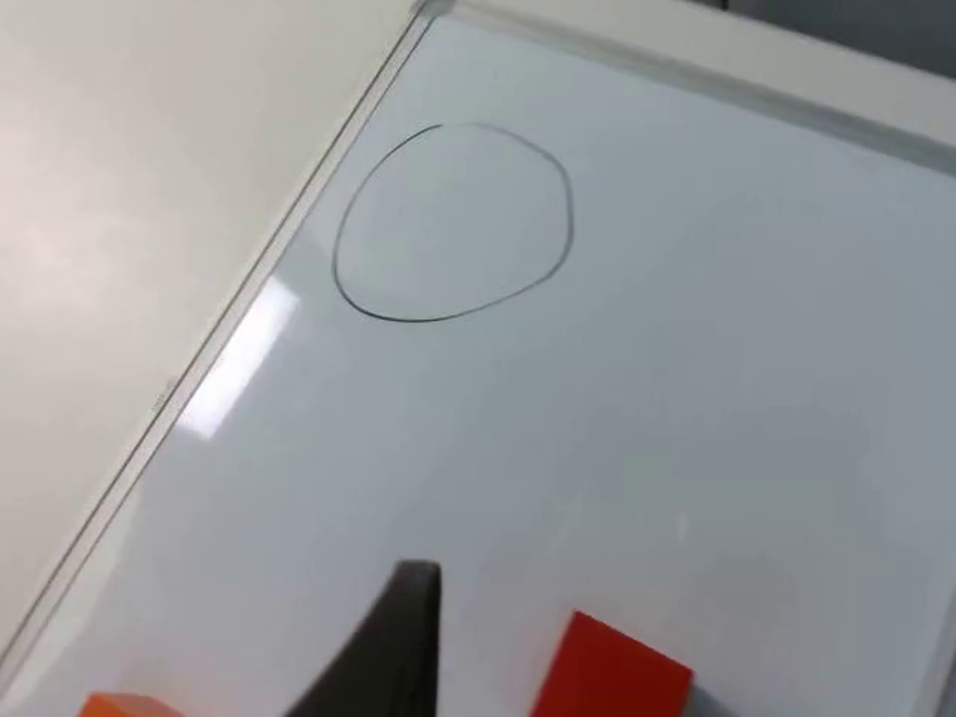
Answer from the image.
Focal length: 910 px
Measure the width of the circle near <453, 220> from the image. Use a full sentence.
The span of the circle near <453, 220> from edge to edge is 12.7 centimetres.
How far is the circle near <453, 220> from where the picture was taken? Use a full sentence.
The distance from the camera to the circle near <453, 220> is 48.6 centimetres.
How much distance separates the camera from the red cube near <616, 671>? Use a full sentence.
Relative to the camera, the red cube near <616, 671> sits at a depth of 35.1 centimetres.
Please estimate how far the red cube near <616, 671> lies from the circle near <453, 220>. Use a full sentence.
The direct distance between the red cube near <616, 671> and the circle near <453, 220> works out to 24.9 centimetres.
